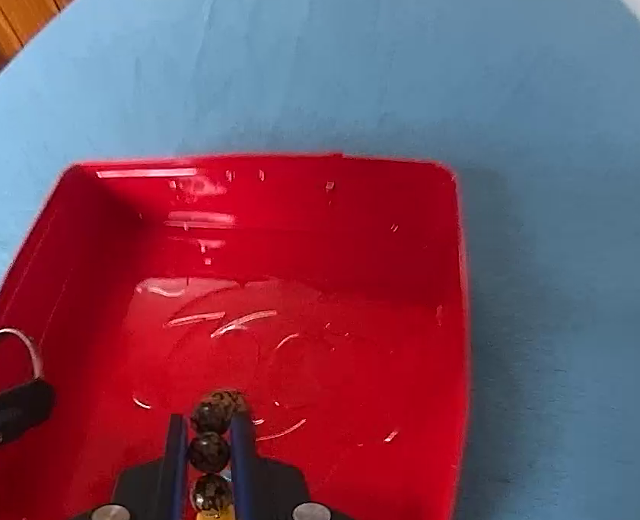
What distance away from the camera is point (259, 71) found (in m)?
0.444

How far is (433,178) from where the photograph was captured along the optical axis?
25.9 cm

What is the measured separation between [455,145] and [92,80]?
0.415 meters

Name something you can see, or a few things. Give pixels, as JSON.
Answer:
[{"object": "beaded bracelet", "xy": [211, 473]}]

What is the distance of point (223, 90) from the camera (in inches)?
16.93

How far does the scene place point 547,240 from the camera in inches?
12.08

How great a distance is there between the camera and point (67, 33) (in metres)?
0.597

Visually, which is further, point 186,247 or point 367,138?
point 367,138

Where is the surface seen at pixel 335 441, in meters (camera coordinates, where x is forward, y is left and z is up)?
(0.237, -0.011, -0.096)

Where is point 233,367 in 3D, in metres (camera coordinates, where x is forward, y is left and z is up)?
(0.265, 0.050, -0.063)

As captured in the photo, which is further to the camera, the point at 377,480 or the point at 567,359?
the point at 567,359

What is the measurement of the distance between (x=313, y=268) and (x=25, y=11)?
106.47 inches

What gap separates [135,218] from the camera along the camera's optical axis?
329mm

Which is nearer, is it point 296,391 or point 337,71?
point 296,391

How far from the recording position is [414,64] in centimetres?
43.6

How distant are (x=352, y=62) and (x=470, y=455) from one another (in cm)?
37.1

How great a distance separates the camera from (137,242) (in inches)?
12.80

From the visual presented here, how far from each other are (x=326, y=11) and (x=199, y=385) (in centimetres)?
47.0
